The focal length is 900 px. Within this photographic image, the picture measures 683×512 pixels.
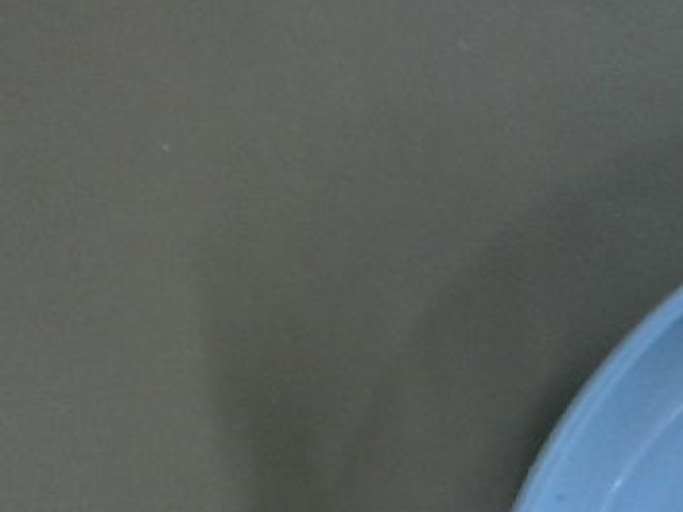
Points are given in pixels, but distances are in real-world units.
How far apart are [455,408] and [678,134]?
73mm

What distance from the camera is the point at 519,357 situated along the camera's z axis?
18.3 centimetres

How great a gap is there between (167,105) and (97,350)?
0.156 ft

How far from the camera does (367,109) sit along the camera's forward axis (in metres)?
0.175

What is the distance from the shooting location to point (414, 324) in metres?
0.179

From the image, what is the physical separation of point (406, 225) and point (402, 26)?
0.039m

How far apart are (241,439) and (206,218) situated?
0.043 m

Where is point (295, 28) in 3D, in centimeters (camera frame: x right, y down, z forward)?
(-0.9, -4.3, 17.2)

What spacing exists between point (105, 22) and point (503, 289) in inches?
3.60

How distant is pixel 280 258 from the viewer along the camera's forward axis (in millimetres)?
174

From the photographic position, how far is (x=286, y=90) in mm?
173

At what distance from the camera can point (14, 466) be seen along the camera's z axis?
16.9 centimetres

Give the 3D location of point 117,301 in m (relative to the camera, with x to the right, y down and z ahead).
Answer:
(-0.042, 0.009, 0.170)

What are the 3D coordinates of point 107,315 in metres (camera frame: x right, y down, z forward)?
(-0.044, 0.011, 0.170)

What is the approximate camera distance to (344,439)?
7.02 inches

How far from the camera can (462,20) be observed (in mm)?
177

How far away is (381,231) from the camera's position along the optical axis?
6.97 inches

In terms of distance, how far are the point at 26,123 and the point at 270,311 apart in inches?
2.21
